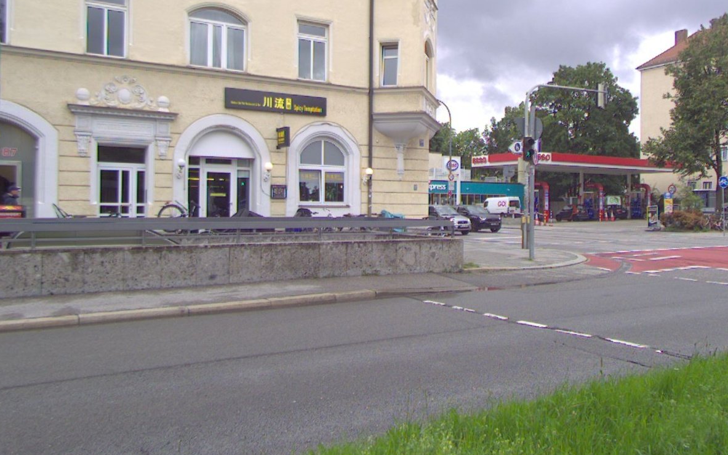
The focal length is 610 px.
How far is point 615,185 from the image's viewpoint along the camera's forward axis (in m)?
74.4

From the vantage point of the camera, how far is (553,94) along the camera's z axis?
244 ft

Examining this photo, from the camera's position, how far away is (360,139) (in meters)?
21.6

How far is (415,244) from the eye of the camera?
1286 cm

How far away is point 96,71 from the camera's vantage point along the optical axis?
17355 millimetres

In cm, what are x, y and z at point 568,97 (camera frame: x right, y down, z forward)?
(2500, -1519, 7243)

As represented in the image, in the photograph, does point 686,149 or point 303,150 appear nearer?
point 303,150

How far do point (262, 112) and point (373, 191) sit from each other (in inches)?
191

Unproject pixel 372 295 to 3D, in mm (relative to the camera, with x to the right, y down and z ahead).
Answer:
(138, 1084, 10252)

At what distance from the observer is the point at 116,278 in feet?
33.0

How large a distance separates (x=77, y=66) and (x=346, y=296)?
11.8 metres

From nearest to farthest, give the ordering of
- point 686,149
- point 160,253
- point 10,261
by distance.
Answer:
1. point 10,261
2. point 160,253
3. point 686,149

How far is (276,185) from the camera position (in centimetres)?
2004

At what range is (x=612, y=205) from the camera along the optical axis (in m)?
58.8

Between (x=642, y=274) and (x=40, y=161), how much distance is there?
51.3 ft

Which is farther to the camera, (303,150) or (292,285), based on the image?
(303,150)

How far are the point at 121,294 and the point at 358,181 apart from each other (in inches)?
507

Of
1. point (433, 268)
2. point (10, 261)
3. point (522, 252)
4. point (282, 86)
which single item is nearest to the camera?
point (10, 261)

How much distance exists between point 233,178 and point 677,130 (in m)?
33.3

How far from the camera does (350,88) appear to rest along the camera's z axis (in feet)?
69.8

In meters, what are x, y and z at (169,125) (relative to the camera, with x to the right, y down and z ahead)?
(-5.87, -2.95, 18.40)

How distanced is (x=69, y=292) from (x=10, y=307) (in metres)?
1.06
